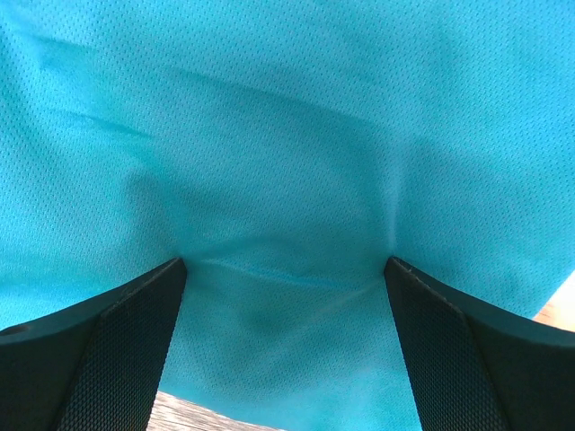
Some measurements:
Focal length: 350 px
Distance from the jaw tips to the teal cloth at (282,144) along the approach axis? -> 17mm
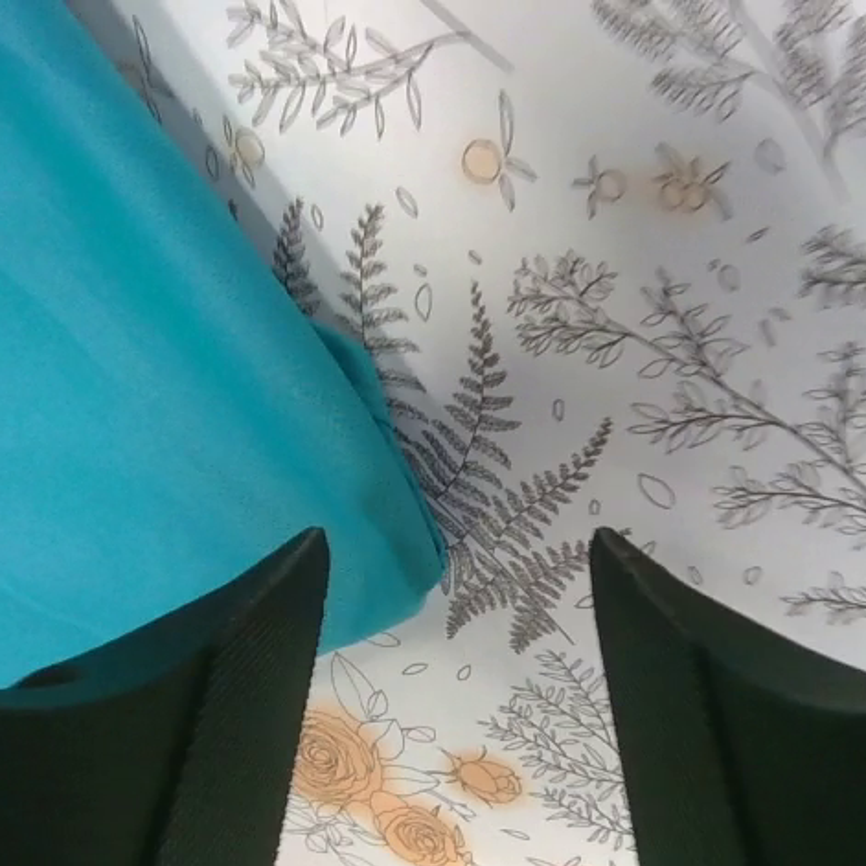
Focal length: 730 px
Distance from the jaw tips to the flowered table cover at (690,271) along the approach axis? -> 43mm
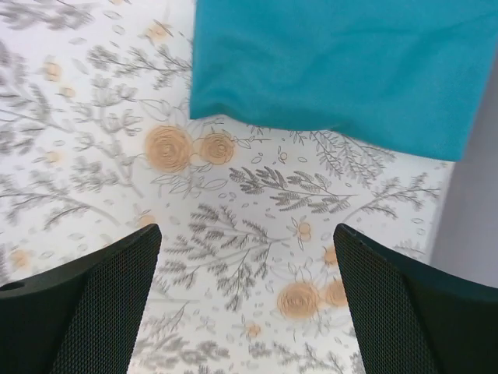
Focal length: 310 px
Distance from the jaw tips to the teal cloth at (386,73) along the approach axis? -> 136mm
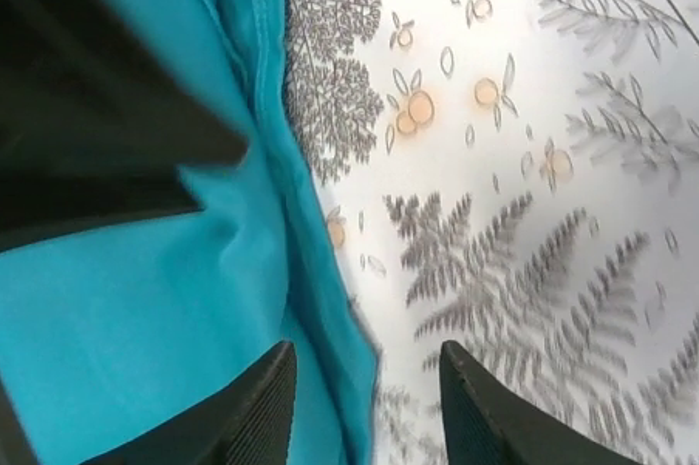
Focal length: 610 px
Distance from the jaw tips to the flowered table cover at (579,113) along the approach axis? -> 77mm
